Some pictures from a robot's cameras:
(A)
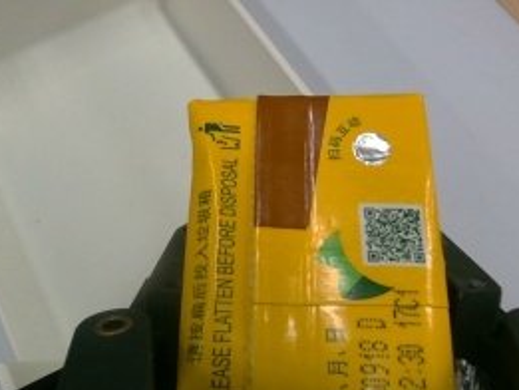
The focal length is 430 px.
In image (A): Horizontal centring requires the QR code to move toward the left.
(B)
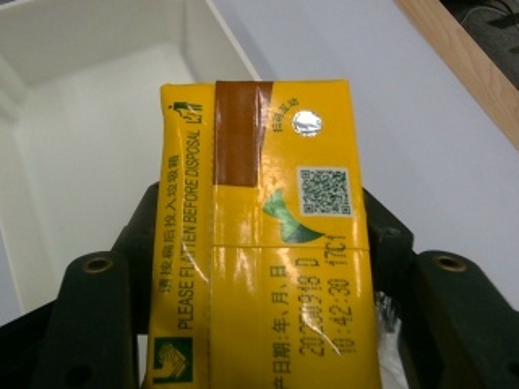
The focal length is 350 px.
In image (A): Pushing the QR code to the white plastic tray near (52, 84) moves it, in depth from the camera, farther
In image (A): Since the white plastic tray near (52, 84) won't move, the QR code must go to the left in the image to meet it.
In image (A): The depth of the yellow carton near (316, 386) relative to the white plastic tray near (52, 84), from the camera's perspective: closer.
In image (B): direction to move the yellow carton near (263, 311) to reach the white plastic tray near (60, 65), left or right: left
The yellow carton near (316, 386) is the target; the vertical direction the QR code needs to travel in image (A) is down.
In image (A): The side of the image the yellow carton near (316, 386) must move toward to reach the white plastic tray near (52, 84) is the left.
